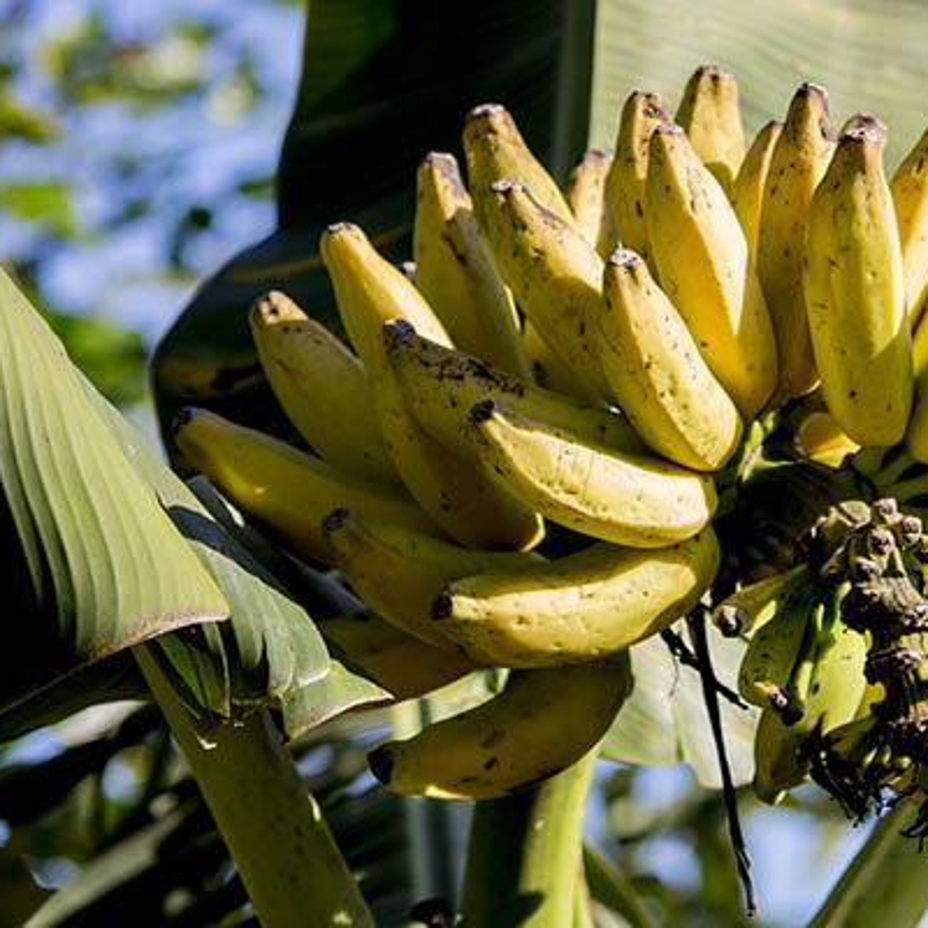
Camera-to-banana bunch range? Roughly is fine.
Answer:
1087 mm
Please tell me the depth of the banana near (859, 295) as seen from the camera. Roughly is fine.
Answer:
1095 mm
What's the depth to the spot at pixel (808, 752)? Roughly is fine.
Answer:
1062 mm
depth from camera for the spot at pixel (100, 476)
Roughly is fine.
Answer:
1018 mm
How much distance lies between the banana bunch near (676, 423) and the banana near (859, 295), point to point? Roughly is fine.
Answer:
90 mm
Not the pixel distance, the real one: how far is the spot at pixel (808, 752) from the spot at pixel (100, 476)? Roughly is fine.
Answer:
290 mm
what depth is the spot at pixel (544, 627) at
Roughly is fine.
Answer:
1056 mm
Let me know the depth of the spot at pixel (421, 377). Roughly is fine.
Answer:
1084 mm
